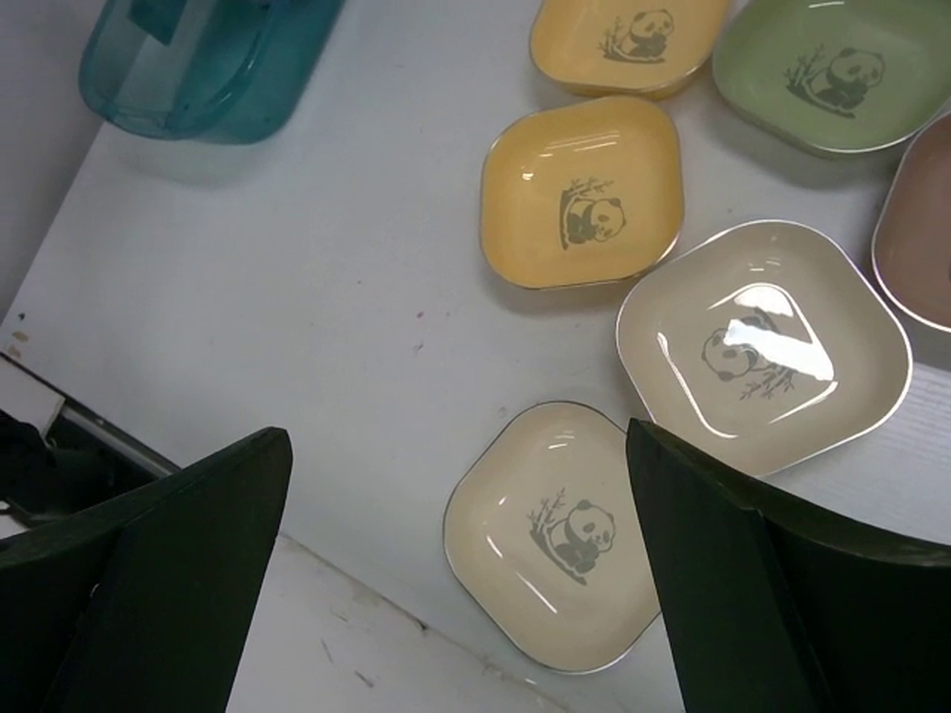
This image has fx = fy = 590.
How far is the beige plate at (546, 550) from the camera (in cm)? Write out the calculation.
True size ≈ 16.6 cm
Edge pixels: (518, 415), (572, 671)
Apparent size = √((572 - 518)² + (671 - 415)²) = 262 px
Distance = focal length · true size / apparent size = 590 · 16.6 / 262 = 37.4 cm
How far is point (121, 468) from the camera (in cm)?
55.3
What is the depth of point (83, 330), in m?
0.62
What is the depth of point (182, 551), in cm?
9.5
